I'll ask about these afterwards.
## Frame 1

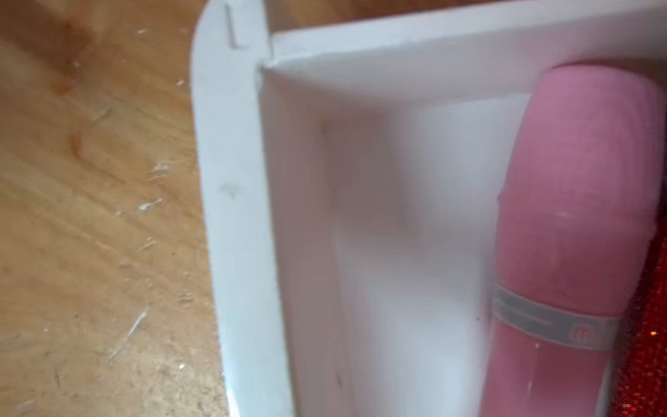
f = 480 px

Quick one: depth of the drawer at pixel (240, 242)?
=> around 10.5 cm
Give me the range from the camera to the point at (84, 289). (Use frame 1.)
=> around 19.5 cm
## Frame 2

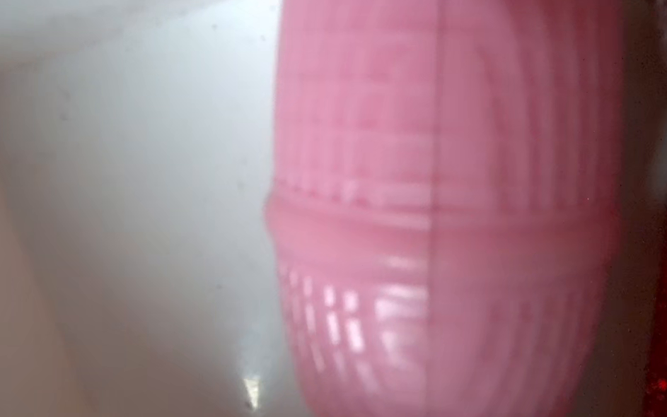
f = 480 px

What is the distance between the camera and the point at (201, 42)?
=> around 8.6 cm
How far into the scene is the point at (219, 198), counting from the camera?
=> around 9.3 cm
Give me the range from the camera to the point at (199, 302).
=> around 10.0 cm
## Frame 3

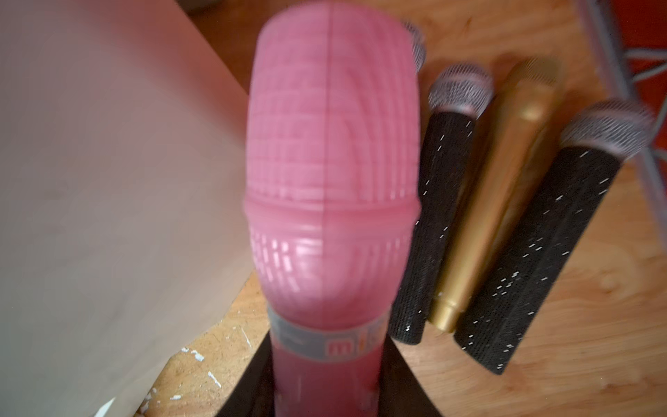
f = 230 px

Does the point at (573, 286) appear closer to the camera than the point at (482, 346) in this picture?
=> nope
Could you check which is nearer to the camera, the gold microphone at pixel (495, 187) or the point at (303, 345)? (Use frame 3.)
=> the point at (303, 345)
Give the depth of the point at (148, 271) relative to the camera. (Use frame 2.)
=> around 9.8 cm
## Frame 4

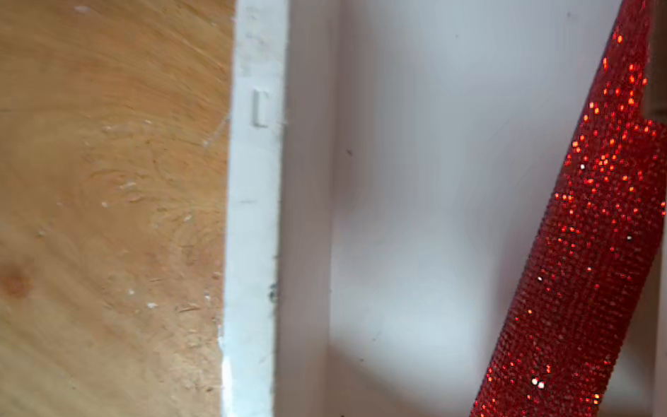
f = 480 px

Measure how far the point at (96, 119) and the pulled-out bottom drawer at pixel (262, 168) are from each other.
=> around 13.0 cm
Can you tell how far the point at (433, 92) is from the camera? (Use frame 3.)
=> around 20.9 cm
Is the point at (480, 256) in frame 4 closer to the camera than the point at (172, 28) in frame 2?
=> nope
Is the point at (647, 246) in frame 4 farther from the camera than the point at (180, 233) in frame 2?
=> yep
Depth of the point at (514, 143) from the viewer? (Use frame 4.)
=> around 19.0 cm
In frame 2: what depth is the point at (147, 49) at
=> around 8.8 cm
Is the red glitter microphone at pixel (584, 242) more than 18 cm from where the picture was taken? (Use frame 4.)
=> nope
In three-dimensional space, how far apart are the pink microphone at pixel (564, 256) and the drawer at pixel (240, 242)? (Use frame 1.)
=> around 8.2 cm
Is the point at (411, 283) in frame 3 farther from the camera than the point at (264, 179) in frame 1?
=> yep
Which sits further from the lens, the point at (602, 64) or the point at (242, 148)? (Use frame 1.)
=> the point at (602, 64)
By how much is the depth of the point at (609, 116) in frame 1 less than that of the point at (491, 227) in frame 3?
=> 8.1 cm
